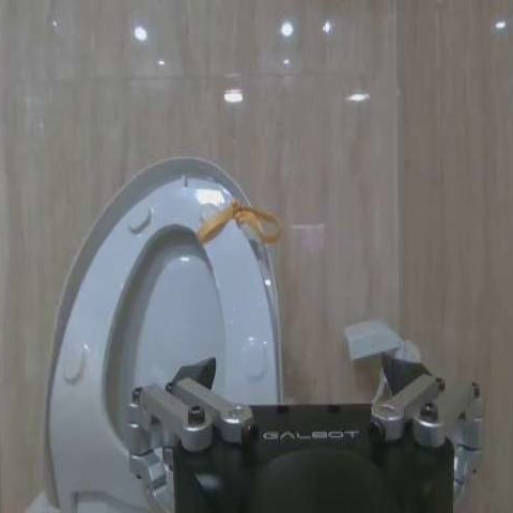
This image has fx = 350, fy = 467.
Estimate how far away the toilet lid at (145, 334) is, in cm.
60.9
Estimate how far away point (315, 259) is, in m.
0.91
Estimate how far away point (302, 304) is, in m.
0.91
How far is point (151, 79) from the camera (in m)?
0.91
